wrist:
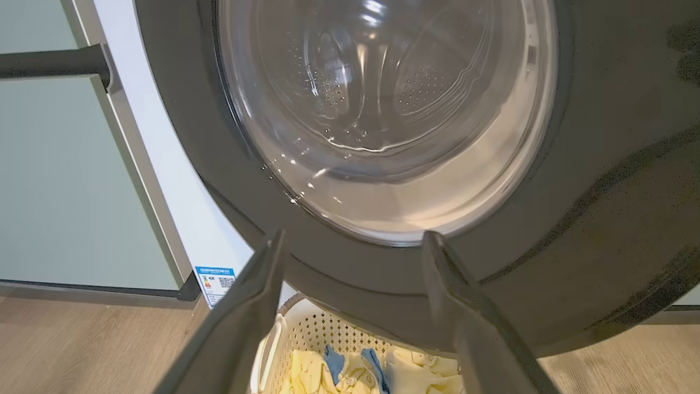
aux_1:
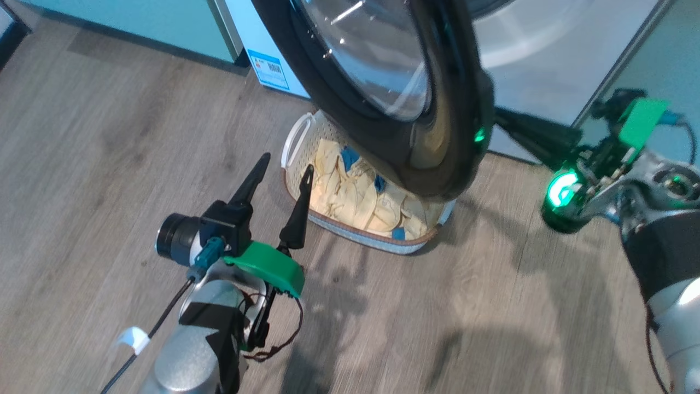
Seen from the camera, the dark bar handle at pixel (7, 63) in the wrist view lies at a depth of 40.5 cm.
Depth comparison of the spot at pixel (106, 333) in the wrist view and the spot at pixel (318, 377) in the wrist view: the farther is the spot at pixel (106, 333) in the wrist view.
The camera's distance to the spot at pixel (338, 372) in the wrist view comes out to 51.5 cm.
